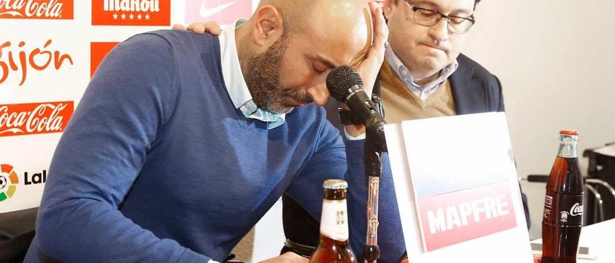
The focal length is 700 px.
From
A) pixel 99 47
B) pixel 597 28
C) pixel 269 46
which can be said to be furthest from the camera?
pixel 597 28

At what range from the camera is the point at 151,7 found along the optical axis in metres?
2.08

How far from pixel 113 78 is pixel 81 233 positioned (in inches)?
11.3

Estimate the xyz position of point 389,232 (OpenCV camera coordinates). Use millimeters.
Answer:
(179, 218, 1518)

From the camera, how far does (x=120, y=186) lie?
48.9 inches

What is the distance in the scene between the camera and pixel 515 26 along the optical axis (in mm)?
3168

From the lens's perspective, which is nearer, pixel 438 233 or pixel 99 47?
pixel 438 233

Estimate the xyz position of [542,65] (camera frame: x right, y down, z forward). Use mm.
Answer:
(1124, -316, 3350)

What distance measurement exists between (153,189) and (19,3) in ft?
2.50

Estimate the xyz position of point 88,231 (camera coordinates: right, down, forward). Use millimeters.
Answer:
(-368, 168, 1175)

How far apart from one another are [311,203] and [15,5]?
3.07 ft

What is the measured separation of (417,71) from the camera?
82.8 inches

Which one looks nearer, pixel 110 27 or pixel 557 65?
pixel 110 27

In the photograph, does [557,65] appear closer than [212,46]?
No

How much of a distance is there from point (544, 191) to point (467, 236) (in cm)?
267

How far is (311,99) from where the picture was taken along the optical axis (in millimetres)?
1451

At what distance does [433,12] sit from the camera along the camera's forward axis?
6.69 ft

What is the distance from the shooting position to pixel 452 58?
2.11 m

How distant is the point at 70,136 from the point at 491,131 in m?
0.71

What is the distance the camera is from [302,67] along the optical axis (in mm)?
1428

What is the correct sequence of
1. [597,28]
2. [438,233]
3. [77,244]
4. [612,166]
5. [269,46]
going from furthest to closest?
[597,28] → [612,166] → [269,46] → [77,244] → [438,233]

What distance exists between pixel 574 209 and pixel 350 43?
1.81 ft

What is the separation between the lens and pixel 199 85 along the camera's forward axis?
1418 millimetres
